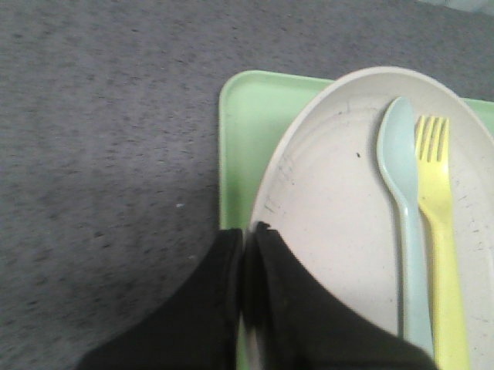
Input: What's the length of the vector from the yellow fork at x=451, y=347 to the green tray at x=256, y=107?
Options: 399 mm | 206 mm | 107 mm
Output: 206 mm
